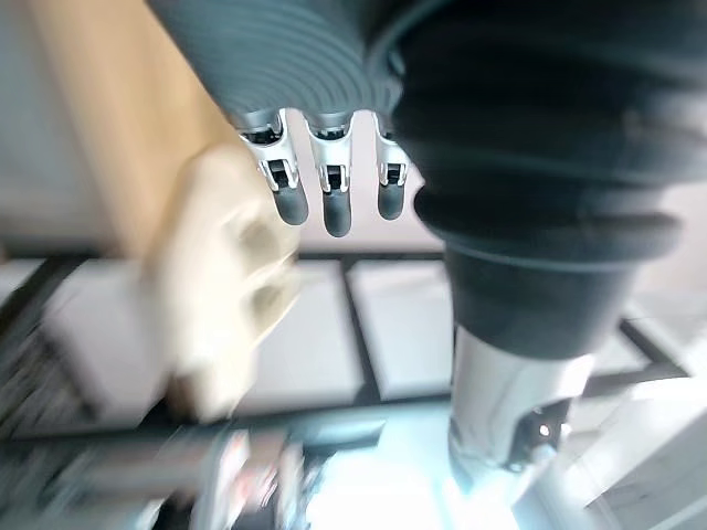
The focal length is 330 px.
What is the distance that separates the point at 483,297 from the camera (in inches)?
2.48

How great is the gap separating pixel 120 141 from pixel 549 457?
0.20 meters

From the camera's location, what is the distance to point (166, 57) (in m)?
0.19

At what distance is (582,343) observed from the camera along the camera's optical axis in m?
0.06

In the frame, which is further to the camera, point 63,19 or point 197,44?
point 63,19

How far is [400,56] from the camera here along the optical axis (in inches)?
1.91

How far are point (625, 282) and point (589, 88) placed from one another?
3.1 cm

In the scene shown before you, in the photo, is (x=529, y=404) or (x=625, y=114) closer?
(x=625, y=114)

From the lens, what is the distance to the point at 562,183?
0.147 feet

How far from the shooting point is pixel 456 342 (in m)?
0.08

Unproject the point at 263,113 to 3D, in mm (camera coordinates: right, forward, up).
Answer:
(-26, 82, 41)

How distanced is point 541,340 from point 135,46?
20.4 cm

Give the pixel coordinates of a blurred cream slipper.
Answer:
(228, 277)

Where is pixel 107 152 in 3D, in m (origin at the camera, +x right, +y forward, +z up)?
(-0.112, 0.142, 0.053)

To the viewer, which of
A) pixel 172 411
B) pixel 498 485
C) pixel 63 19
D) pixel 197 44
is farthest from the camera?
pixel 172 411

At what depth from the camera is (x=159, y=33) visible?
0.593 ft

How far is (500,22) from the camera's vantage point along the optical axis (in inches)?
1.57
